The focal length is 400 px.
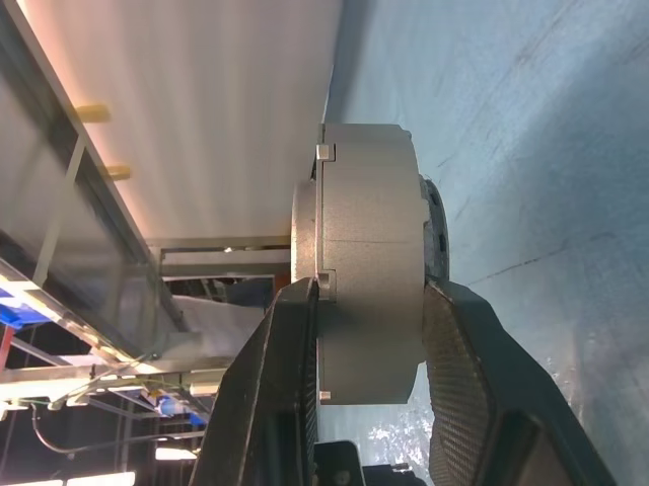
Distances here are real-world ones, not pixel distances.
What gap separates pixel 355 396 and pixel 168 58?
699 mm

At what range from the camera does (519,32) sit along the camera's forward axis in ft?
0.601

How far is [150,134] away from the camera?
781 millimetres

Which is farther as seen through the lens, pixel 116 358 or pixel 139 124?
pixel 116 358

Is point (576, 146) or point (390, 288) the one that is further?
point (576, 146)

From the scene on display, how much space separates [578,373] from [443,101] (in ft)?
0.580

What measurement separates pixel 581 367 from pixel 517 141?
0.336 ft

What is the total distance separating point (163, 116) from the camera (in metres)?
0.755

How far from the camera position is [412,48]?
30.5cm

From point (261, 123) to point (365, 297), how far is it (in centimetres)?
76.8

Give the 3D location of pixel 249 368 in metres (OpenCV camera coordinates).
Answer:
(-0.012, 0.021, 0.068)

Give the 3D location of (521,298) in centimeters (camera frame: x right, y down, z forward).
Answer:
(9.5, 2.5, 18.8)

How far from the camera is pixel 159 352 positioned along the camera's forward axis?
939mm

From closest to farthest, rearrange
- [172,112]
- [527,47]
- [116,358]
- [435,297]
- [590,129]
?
[435,297] → [590,129] → [527,47] → [172,112] → [116,358]

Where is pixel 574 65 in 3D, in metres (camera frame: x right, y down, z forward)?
(0.097, -0.069, 0.152)

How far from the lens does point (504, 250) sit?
201mm

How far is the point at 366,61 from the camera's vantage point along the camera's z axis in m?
0.443

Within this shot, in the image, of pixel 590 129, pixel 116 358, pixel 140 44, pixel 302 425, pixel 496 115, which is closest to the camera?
pixel 302 425

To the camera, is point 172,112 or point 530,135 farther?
point 172,112

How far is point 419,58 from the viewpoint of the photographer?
0.292m

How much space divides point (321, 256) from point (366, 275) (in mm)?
11

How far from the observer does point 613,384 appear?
0.463 feet

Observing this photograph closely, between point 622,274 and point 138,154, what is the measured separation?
0.847m
